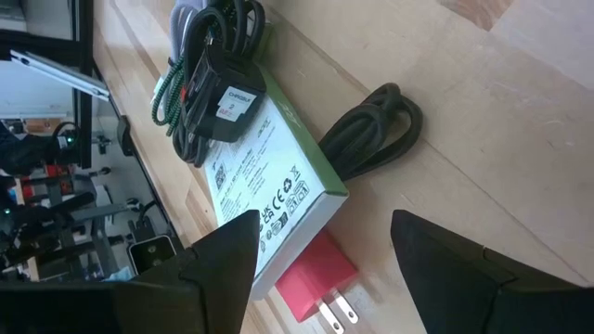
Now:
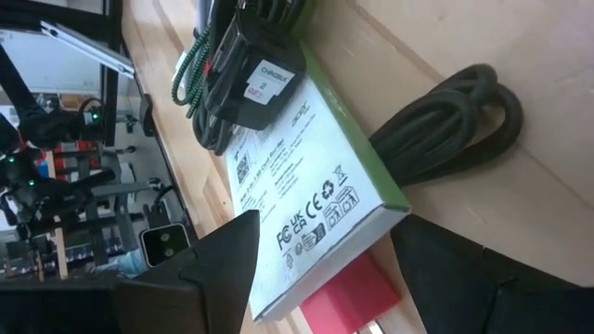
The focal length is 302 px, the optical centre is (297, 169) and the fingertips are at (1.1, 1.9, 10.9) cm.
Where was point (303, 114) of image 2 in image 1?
[266, 127]
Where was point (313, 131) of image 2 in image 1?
[274, 140]
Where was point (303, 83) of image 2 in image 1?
[265, 101]
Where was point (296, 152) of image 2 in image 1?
[262, 158]
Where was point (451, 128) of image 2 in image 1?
[371, 132]
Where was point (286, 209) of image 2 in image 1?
[257, 204]
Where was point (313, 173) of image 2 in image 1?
[276, 174]
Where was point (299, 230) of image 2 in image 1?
[268, 220]
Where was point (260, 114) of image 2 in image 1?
[231, 129]
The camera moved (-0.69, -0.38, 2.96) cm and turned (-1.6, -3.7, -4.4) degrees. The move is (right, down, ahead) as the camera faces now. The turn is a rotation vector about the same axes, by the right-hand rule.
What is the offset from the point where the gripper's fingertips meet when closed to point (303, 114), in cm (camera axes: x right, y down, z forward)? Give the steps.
In image 1: (266, 127)
Lens distortion: small
With the camera's turn undone = (266, 127) rotated by (1.6, 3.7, 4.4) degrees = (289, 117)
Disparity in x = 289 - 303 = -14 px
Pixels from centre = 289 - 297 = -8 px
Depth = (focal length × move right - pixels from centre × move ahead) / disparity = (302 × (-0.69) - (-8) × 2.96) / (-14) = (-208.38 - (-23.68)) / (-14) = -184.7 / (-14) = 13.2 cm
Right of the camera = (x - centre x) × depth / focal length = (303 - 297) × 13.2 / 302 = 0.3 cm
Down from the camera = (y - centre y) × depth / focal length = (114 - 169) × 13.2 / 302 = -2.4 cm
From the fingertips = (right, down, depth) - fingertips = (0.3, -2.4, 13.2) - (1.1, 1.9, 10.9) = (-0.8, -4.3, 2.3) cm
Between the fingers? no
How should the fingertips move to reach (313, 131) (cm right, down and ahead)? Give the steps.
In image 1: (274, 140)
Lens distortion: small
With the camera's turn undone = (274, 140) rotated by (1.6, 3.7, 4.4) degrees = (296, 131)
Disparity in x = 296 - 313 = -17 px
Pixels from centre = 296 - 297 = -1 px
Depth = (focal length × move right - pixels from centre × move ahead) / disparity = (302 × (-0.69) - (-1) × 2.96) / (-17) = (-208.38 - (-2.96)) / (-17) = -205.42 / (-17) = 12.1 cm
Right of the camera = (x - centre x) × depth / focal length = (313 - 297) × 12.1 / 302 = 0.6 cm
Down from the camera = (y - centre y) × depth / focal length = (131 - 169) × 12.1 / 302 = -1.5 cm
From the fingertips = (right, down, depth) - fingertips = (0.6, -1.5, 12.1) - (1.1, 1.9, 10.9) = (-0.5, -3.4, 1.2) cm
Between the fingers? no
